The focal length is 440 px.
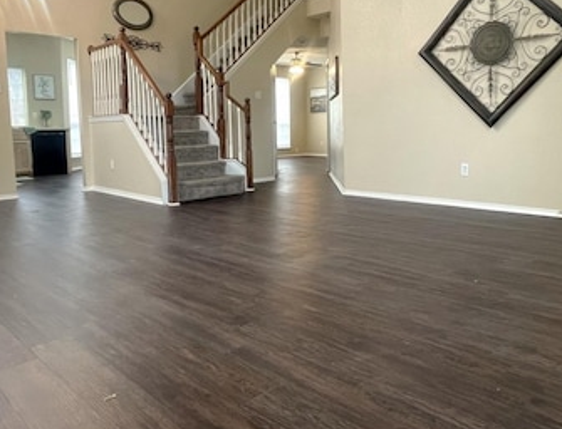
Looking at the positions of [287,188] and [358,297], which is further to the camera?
[287,188]

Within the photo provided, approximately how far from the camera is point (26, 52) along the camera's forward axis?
26.5 ft

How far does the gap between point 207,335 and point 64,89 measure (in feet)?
27.9

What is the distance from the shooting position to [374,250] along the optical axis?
301 centimetres

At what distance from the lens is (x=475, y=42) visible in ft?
12.8

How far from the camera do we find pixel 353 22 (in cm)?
479

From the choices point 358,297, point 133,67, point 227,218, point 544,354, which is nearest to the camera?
point 544,354

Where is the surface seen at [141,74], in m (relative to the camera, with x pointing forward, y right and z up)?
(5.01, -1.64, 1.68)

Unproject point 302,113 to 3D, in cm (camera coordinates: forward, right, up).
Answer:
(1126, 59, 274)

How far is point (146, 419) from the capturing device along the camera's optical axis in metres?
1.40

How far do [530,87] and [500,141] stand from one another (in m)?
0.55

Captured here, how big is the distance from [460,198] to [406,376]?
318 cm

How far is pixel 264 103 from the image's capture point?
21.2 ft

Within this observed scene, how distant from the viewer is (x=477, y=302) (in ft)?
7.04

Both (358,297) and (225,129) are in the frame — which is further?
(225,129)

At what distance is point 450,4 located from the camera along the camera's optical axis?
4021mm

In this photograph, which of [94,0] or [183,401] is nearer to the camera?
[183,401]

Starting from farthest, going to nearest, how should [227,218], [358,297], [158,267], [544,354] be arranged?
[227,218] > [158,267] > [358,297] > [544,354]

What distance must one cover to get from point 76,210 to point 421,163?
3676 mm

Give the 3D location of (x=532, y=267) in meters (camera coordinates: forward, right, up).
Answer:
(2.61, 1.49, -0.29)

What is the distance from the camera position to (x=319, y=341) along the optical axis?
1828mm

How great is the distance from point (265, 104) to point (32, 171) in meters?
4.75

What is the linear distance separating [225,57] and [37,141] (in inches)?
166
